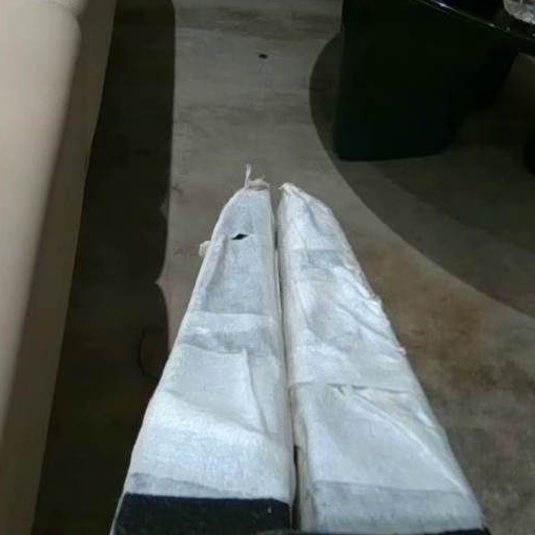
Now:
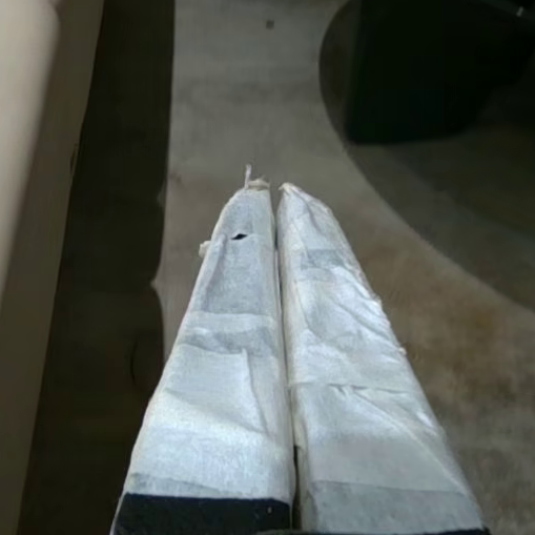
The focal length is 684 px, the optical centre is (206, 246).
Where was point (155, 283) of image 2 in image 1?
[159, 281]
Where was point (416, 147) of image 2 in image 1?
[401, 163]
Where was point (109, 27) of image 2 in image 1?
[114, 58]
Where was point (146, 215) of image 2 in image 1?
[151, 223]
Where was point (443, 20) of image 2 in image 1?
[419, 42]
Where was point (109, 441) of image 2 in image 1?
[119, 421]
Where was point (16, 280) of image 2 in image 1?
[49, 229]
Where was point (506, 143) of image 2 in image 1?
[484, 160]
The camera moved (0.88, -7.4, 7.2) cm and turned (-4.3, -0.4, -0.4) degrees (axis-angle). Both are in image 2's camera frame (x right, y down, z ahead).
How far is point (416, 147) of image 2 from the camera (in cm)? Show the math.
Match in image 1: (401, 163)
Lens distortion: small
Corrected for the turn = (401, 163) rotated by (4.3, 0.4, 0.4) degrees = (409, 112)
Disparity in y = 112 - 147 = -35 px
Pixels from centre = 112 - 246 = -134 px
Depth = (focal length × move down - pixels from centre × move ahead) / disparity = (684 × (-7.4) - (-134) × 7.2) / (-35) = (-5061.6 - (-964.8)) / (-35) = -4096.8 / (-35) = 117.1 cm
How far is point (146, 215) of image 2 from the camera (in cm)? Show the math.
Match in image 1: (151, 223)
Lens distortion: small
Corrected for the turn = (151, 223) rotated by (4.3, 0.4, 0.4) degrees = (156, 171)
Disparity in y = 171 - 215 = -44 px
Pixels from centre = 171 - 246 = -75 px
Depth = (focal length × move down - pixels from centre × move ahead) / disparity = (684 × (-7.4) - (-75) × 7.2) / (-44) = (-5061.6 - (-540)) / (-44) = -4521.6 / (-44) = 102.8 cm
